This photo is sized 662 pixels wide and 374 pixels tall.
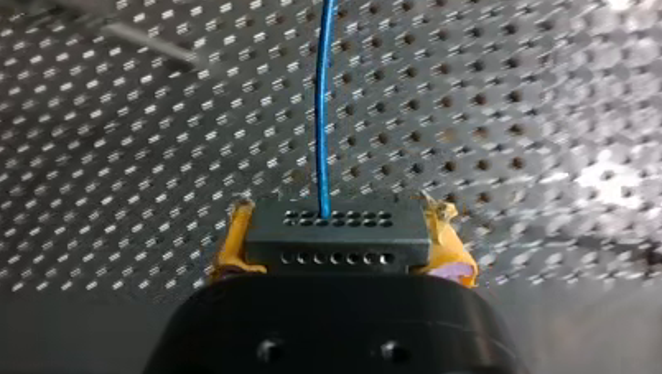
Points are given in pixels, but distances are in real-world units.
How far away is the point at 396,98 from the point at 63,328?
28.6 cm

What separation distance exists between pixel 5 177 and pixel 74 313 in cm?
11.0

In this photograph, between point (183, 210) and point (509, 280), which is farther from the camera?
point (183, 210)

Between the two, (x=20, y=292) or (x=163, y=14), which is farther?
(x=20, y=292)

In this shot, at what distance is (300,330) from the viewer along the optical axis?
0.246ft

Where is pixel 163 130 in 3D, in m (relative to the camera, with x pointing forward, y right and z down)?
(0.330, -0.111, -0.037)

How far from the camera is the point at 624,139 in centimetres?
28.5

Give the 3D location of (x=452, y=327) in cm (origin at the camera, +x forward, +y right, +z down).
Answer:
(7.6, 1.9, 2.2)

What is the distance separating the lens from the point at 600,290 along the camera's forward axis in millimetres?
294

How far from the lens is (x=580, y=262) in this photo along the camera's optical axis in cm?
29.5

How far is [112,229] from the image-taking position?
13.61 inches

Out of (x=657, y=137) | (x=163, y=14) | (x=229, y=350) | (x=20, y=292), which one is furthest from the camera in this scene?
(x=20, y=292)

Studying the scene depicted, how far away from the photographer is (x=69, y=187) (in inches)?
13.76

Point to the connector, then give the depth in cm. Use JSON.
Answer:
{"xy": [340, 223], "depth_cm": 11.7}

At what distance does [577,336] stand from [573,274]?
0.127 ft

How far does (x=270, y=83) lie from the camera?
0.316m

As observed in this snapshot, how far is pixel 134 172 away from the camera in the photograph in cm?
33.9

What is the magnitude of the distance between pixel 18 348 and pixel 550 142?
0.396m
